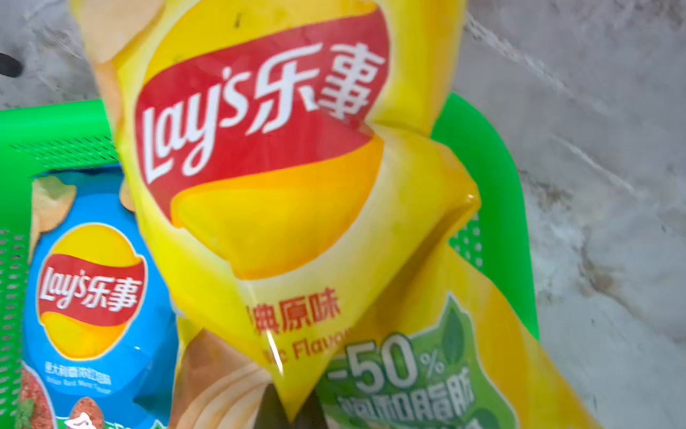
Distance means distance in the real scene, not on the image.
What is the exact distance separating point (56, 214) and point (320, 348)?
22.6 centimetres

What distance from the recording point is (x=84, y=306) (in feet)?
0.653

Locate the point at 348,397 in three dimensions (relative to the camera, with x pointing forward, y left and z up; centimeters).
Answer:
(9.4, -0.1, -4.3)

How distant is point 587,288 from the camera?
0.274 meters

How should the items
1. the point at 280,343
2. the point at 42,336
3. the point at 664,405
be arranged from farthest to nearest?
the point at 664,405, the point at 42,336, the point at 280,343

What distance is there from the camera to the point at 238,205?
80 millimetres

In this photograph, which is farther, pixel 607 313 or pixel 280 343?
pixel 607 313

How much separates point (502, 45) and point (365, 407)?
0.287 metres

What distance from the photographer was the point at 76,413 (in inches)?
7.95

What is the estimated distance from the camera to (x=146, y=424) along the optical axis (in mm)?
199

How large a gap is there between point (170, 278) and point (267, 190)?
3.4 centimetres

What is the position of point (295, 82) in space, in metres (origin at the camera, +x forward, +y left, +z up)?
(0.086, 0.012, 0.030)

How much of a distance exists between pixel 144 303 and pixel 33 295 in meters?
0.083

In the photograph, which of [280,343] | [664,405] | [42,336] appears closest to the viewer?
[280,343]

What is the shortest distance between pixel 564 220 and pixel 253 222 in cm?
26.4

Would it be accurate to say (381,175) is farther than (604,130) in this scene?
No

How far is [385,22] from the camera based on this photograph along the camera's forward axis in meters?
0.092

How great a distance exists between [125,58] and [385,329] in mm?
97

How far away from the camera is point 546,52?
29.3 centimetres

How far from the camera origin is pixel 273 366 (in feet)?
0.267

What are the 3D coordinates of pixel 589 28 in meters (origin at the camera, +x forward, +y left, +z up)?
(0.294, -0.182, 0.132)

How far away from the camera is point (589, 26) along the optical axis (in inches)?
11.59

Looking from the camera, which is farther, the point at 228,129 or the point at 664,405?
the point at 664,405
